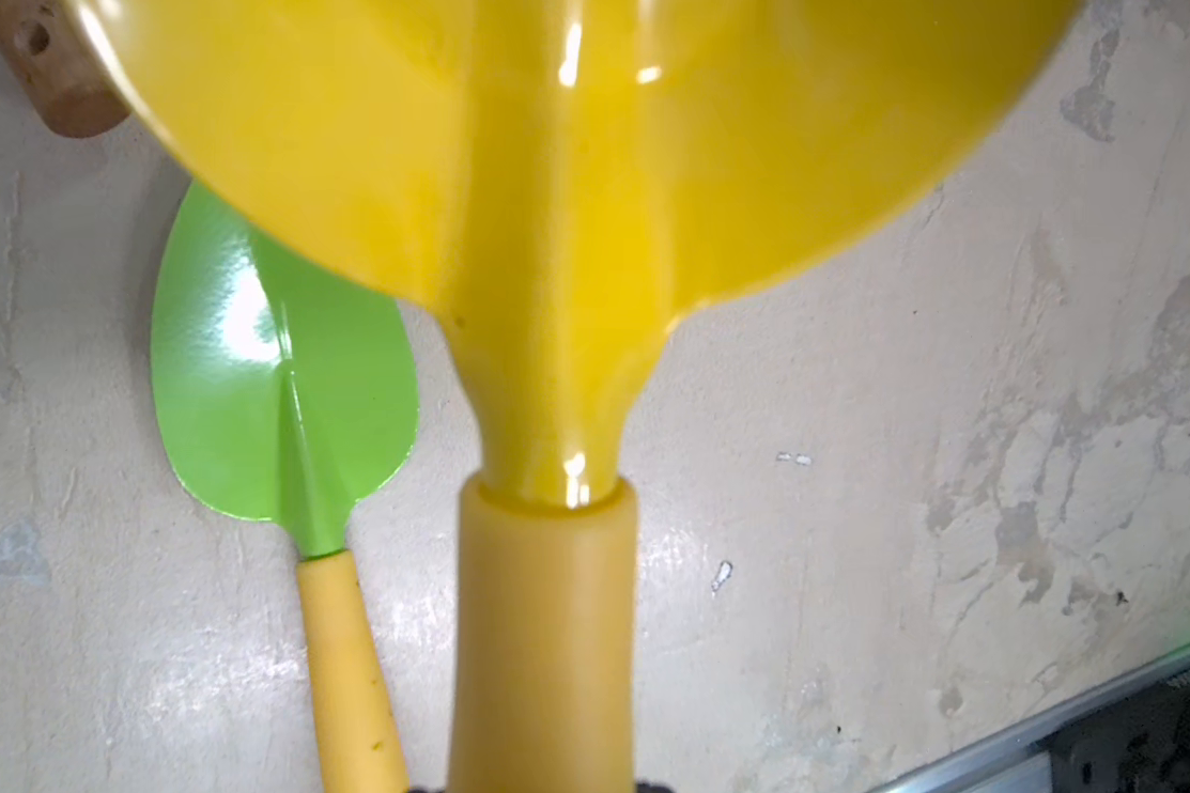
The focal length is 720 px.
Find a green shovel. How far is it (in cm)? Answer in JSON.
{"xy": [286, 371], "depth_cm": 19.9}
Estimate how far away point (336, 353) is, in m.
0.201
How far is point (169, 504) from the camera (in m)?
0.203
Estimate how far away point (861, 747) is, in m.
0.300
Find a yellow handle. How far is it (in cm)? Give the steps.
Pixel: (364, 772)
Edges: (315, 729), (392, 717)
Span in the image = sqrt((392 - 315)^2 + (729 - 717)^2) = 78 px
Actual span: about 2.2 cm
Distance = focal length * actual span / span in the image = 720 * 2.2 / 78 = 20.3 cm
